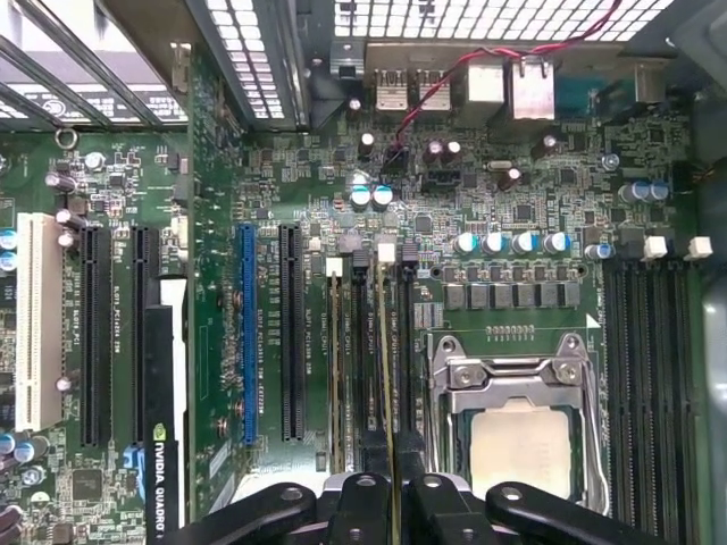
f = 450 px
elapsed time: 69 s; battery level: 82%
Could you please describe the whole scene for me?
The photo looks down into an open computer case at a green motherboard with expansion slots, memory slots and a processor held in a metal frame. A graphics card labelled NVIDIA Quadro stands in one of the slots on the left, and a twisted red and black wire runs near the top. A black gripper reaches in from the bottom edge, by the memory slots near the middle.
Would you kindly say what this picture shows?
It shows the inside of a computer, with a black gripper reaching in over the green motherboard.
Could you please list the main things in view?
Motherboard, processor, memory slots, expansion slots, graphics card, wires, gripper
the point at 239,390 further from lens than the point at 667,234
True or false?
false
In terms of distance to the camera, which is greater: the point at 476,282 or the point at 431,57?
the point at 476,282
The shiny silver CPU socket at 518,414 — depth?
roughly 19.0 centimeters
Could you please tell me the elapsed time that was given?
69 s
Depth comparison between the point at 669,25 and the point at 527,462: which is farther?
the point at 527,462
